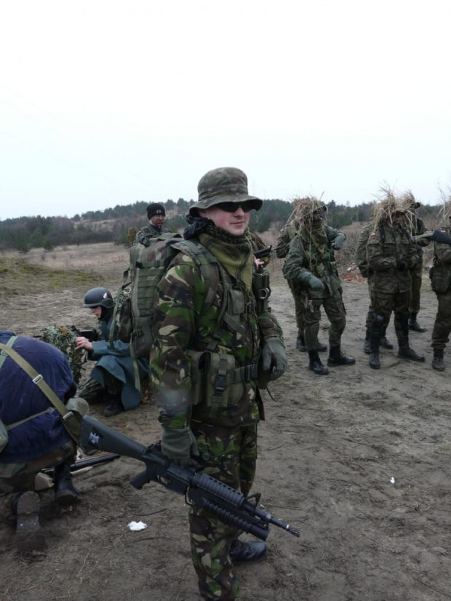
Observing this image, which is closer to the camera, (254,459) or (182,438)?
(182,438)

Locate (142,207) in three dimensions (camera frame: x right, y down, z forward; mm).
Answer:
(-11670, -13212, 66438)

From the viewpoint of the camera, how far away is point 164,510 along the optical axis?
3205 millimetres

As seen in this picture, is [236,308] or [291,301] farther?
[291,301]

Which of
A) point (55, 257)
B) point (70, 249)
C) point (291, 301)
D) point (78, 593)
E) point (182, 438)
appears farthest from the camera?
point (70, 249)

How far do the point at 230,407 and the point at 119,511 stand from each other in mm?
1484

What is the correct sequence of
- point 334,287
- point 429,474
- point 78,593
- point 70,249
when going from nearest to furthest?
point 78,593 < point 429,474 < point 334,287 < point 70,249

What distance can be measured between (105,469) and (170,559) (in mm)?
1187

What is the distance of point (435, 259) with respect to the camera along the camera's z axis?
5.89 meters

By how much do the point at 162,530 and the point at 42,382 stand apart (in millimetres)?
1209

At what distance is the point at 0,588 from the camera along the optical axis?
2553 millimetres

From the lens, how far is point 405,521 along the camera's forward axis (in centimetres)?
307

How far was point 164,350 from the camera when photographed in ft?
6.96

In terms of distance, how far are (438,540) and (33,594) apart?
2.36 meters

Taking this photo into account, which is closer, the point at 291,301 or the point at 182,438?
the point at 182,438

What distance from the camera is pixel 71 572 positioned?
2.66 meters

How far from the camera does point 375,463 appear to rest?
12.4 ft

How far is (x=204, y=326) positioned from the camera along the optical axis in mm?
2234

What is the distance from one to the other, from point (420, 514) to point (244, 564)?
127 centimetres

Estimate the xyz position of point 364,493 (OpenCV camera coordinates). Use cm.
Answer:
(100, 139, 338)

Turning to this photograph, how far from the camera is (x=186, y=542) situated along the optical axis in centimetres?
288

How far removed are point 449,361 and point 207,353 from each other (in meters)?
4.98

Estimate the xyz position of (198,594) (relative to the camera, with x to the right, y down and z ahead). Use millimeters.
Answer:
(-142, 1572, 2512)
